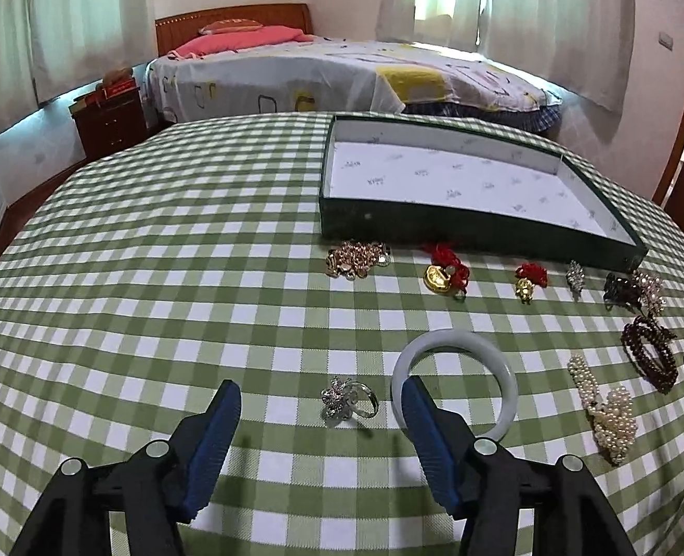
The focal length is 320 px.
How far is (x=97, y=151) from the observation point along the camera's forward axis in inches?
57.90

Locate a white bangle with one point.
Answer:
[500,367]

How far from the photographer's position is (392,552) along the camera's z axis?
3.71 inches

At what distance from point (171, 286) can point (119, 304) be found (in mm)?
42

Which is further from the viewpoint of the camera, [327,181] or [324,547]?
[327,181]

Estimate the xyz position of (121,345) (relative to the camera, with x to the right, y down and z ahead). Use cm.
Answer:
(-13.6, 3.9, 15.9)

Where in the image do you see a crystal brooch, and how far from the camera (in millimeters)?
(575, 273), 215 millimeters

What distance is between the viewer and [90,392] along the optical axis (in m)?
0.13

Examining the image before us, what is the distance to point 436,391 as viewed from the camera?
0.497ft

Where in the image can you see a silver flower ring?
(349, 404)

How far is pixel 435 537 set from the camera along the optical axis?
0.323ft

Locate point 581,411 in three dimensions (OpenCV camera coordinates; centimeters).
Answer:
(14.6, 7.5, 13.9)

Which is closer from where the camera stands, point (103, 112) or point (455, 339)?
point (455, 339)

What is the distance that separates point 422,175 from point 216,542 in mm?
345

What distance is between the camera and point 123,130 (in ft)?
5.02

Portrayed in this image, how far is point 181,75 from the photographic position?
120.6 centimetres

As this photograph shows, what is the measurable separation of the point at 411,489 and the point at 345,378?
2.56 inches

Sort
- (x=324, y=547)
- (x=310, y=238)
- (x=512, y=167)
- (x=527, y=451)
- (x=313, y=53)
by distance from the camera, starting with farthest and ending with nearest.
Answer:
(x=313, y=53) > (x=512, y=167) > (x=310, y=238) > (x=527, y=451) > (x=324, y=547)

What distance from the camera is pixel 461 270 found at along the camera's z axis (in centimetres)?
20.1

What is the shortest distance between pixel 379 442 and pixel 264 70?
0.97m
